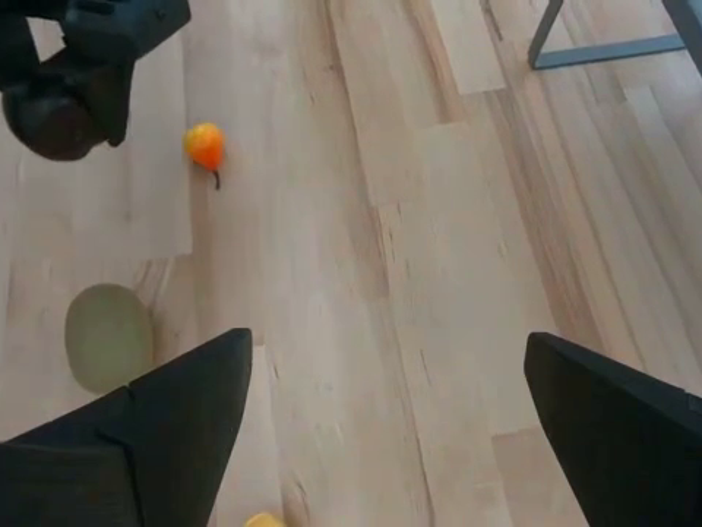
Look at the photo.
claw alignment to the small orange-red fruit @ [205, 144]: 4.9 inches left, then 0.7 inches up
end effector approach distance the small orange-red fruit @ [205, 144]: 10.8 inches
